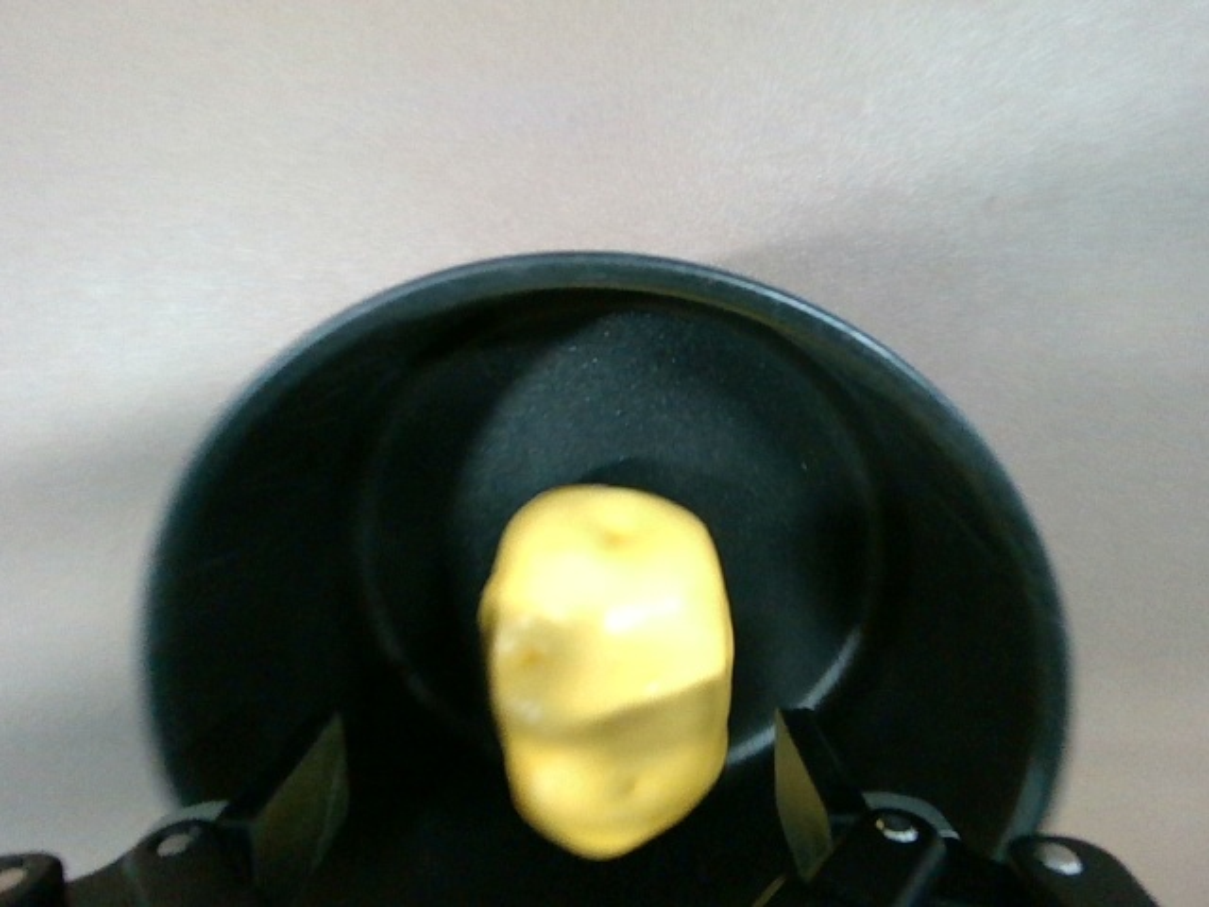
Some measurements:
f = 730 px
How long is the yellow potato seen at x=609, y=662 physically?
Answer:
3.4 in
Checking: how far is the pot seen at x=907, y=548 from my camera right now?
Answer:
7.8 in
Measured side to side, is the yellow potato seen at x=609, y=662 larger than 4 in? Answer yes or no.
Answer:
No
